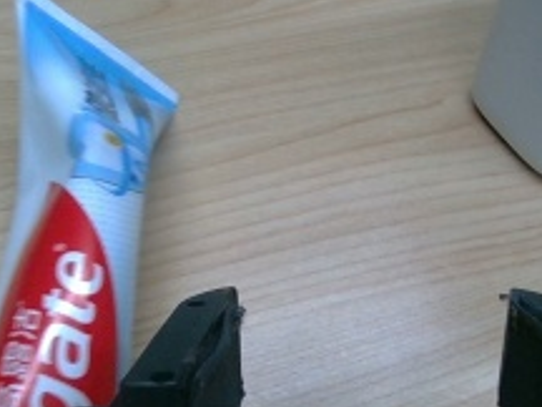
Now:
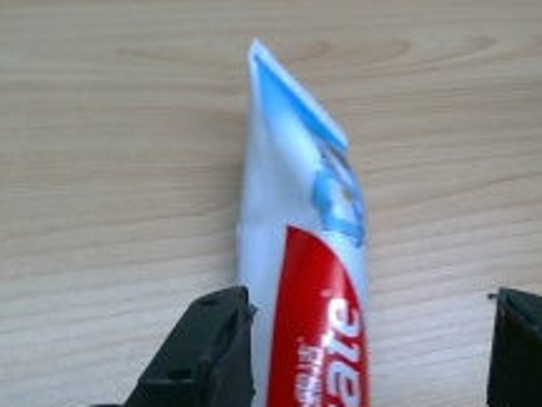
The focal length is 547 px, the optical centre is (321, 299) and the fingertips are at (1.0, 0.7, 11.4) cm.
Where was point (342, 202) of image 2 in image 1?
[103, 146]
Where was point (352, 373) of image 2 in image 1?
[80, 335]
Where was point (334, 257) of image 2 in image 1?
[77, 207]
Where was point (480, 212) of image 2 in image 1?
[327, 156]
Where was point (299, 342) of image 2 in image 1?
[18, 307]
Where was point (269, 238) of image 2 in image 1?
[35, 201]
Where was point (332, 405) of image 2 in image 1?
[42, 376]
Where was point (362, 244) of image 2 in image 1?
[127, 193]
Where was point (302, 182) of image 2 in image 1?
[60, 130]
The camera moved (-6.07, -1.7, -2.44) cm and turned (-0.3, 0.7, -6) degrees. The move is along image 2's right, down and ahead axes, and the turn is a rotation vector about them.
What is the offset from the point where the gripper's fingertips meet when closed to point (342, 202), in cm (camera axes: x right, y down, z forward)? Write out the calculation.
In image 1: (103, 146)
Lens distortion: small
Corrected for the turn = (103, 146) rotated by (0.3, -0.7, 6) degrees = (112, 120)
Disparity in x = 112 − 342 = -230 px
Pixels from centre = 112 − 321 = -209 px
Depth = (focal length × move right − pixels from centre × move ahead) / disparity = (547 × (-6.07) − (-209) × (-2.44)) / (-230) = (-3320.29 − 509.96) / (-230) = -3830.25 / (-230) = 16.7 cm
Right of the camera = (x − centre x) × depth / focal length = (342 − 321) × 16.7 / 547 = 0.6 cm
Down from the camera = (y − centre y) × depth / focal length = (202 − 299) × 16.7 / 547 = -3.0 cm
Offset = (right, down, depth) − fingertips = (0.6, -3.0, 16.7) − (1.0, 0.7, 11.4) = (-0.4, -3.7, 5.3) cm
Is that point where the fingertips would close? no
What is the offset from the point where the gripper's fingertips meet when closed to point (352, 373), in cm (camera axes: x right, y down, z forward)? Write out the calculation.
In image 1: (80, 335)
Lens distortion: small
Corrected for the turn = (80, 335) rotated by (0.3, -0.7, 6) degrees = (70, 306)
Disparity in x = 70 − 352 = -282 px
Pixels from centre = 70 − 321 = -251 px
Depth = (focal length × move right − pixels from centre × move ahead) / disparity = (547 × (-6.07) − (-251) × (-2.44)) / (-282) = (-3320.29 − 612.44) / (-282) = -3932.73 / (-282) = 13.9 cm
Right of the camera = (x − centre x) × depth / focal length = (352 − 321) × 13.9 / 547 = 0.8 cm
Down from the camera = (y − centre y) × depth / focal length = (373 − 299) × 13.9 / 547 = 1.9 cm
Offset = (right, down, depth) − fingertips = (0.8, 1.9, 13.9) − (1.0, 0.7, 11.4) = (-0.2, 1.2, 2.5) cm
Is that point where the fingertips would close? no
